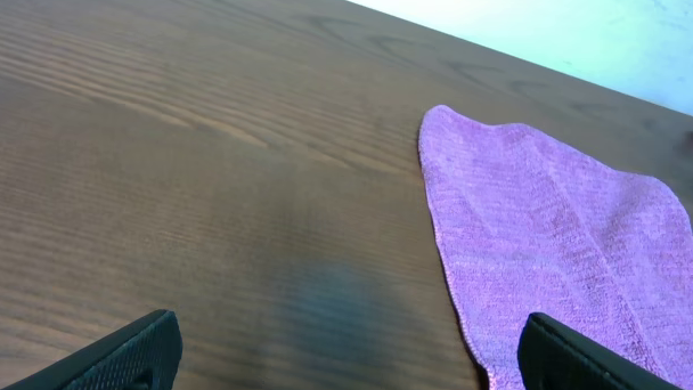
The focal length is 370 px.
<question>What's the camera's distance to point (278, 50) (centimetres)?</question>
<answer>40.6 cm</answer>
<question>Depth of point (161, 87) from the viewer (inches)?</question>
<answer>12.5 in</answer>
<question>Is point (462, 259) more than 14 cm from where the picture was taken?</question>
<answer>yep</answer>
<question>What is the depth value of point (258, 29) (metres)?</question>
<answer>0.424 m</answer>
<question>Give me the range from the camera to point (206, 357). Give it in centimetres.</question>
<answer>19.5 cm</answer>
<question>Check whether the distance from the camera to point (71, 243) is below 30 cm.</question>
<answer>yep</answer>
